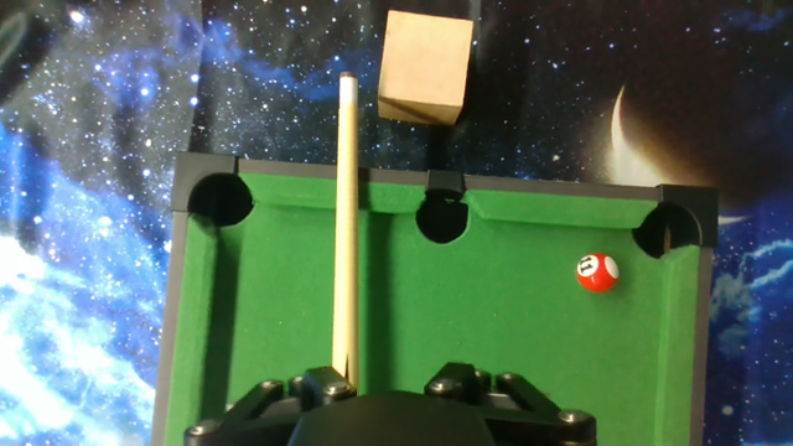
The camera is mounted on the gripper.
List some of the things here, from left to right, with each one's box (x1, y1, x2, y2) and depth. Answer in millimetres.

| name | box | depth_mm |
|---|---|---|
| green mini pool table | [152, 154, 717, 446] | 371 |
| wooden cue stick | [332, 72, 358, 388] | 339 |
| wooden block | [378, 10, 473, 125] | 376 |
| red billiard ball | [576, 253, 620, 292] | 350 |

